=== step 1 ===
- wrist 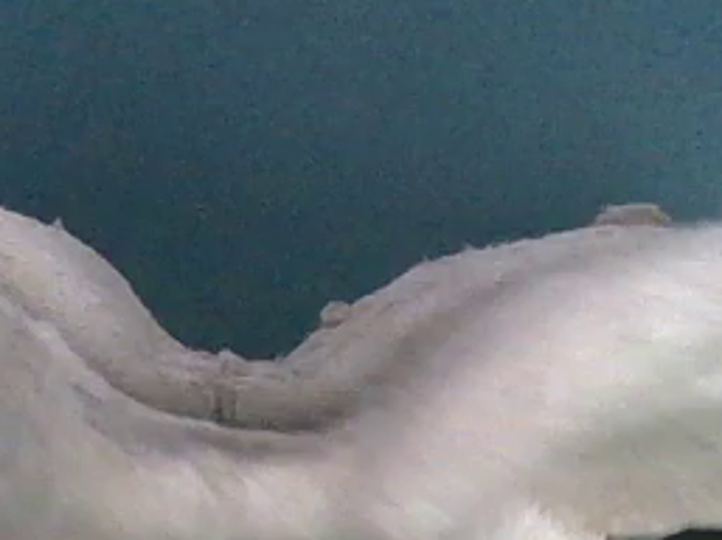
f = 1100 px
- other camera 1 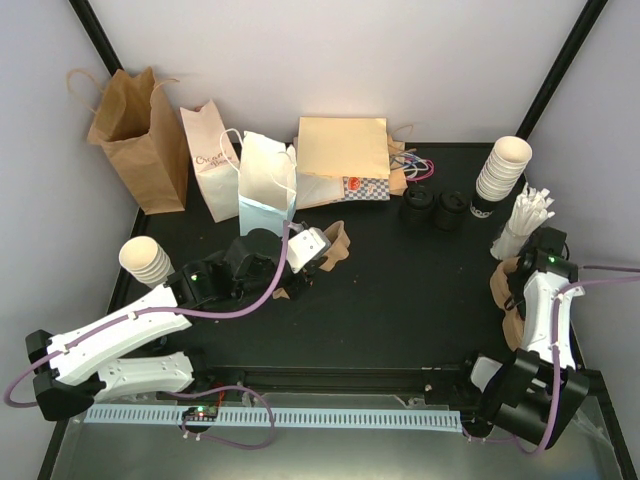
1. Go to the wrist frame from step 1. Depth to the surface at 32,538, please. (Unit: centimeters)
7.2 centimetres
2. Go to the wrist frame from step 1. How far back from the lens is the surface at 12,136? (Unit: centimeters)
18.4 centimetres
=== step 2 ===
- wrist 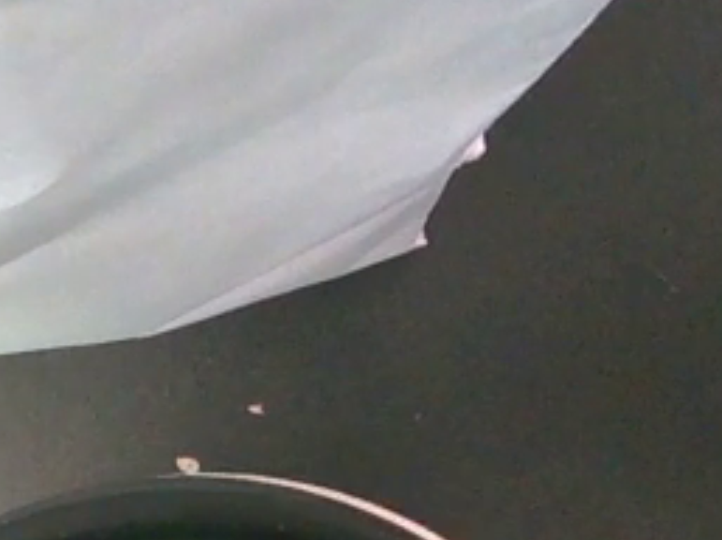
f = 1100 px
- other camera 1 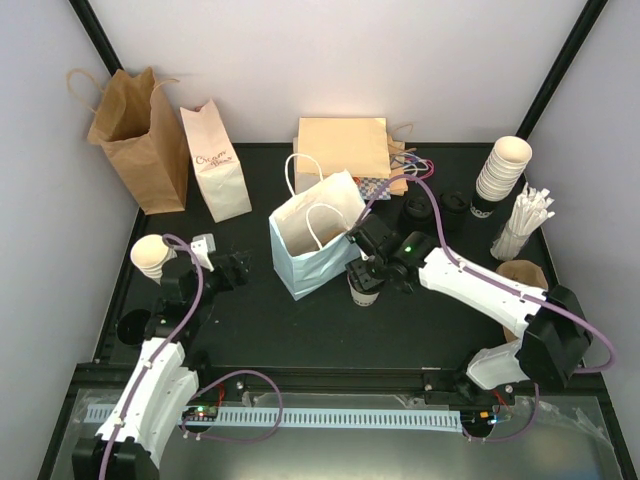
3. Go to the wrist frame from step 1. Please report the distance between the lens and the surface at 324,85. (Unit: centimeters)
19.0 centimetres
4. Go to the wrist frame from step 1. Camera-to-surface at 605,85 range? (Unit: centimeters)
19.6 centimetres
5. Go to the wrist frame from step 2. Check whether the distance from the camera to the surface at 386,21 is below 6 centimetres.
no
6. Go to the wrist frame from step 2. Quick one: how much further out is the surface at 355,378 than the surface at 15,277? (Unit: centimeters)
10.3 centimetres
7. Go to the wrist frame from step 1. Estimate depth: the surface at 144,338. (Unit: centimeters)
10.3 centimetres
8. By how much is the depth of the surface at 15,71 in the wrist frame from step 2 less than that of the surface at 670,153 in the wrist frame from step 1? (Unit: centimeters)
12.4 centimetres
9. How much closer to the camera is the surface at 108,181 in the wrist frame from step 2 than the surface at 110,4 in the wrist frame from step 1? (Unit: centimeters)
8.9 centimetres
